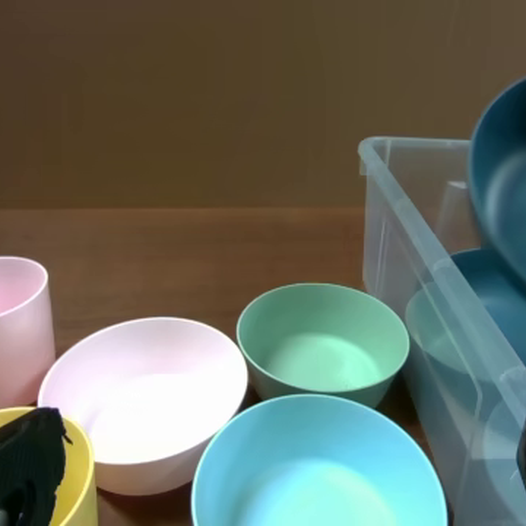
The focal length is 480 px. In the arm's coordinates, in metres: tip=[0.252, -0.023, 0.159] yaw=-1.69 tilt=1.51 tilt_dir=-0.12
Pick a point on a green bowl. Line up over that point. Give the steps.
Green bowl: pixel (325, 344)
Going straight down, the gripper lands: below the picture
Gap right in the picture ≈ 0.034 m
Gap up in the picture ≈ 0.235 m
Picture right, in the arm's axes = (cos(yaw), sin(yaw)) = (cos(-1.69), sin(-1.69)) = (-0.119, -0.993)
Picture up, in the arm's axes = (-sin(yaw), cos(yaw)) = (0.993, -0.119)
Move = gap right × picture right + gap up × picture up = 0.034 × (-0.119, -0.993) + 0.235 × (0.993, -0.119) = (0.229, -0.062) m
Target = tip + move = (0.252, -0.023) + (0.229, -0.062) = (0.481, -0.085) m
Distance to move = √(0.229² + (-0.062)²) = 0.237 m
Already lined up (within 0.02 m)? 0.237 ≥ 0.02, so no
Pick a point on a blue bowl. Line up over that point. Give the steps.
Blue bowl: pixel (311, 462)
Going straight down, the gripper lands: below the picture
Gap right in the picture ≈ 0.020 m
Gap up in the picture ≈ 0.119 m
Picture right, in the arm's axes = (cos(yaw), sin(yaw)) = (cos(-1.69), sin(-1.69)) = (-0.119, -0.993)
Picture up, in the arm's axes = (-sin(yaw), cos(yaw)) = (0.993, -0.119)
Move = gap right × picture right + gap up × picture up = 0.020 × (-0.119, -0.993) + 0.119 × (0.993, -0.119) = (0.116, -0.034) m
Target = tip + move = (0.252, -0.023) + (0.116, -0.034) = (0.368, -0.057) m
Distance to move = √(0.116² + (-0.034)²) = 0.121 m
Already lined up (within 0.02 m)? 0.121 ≥ 0.02, so no
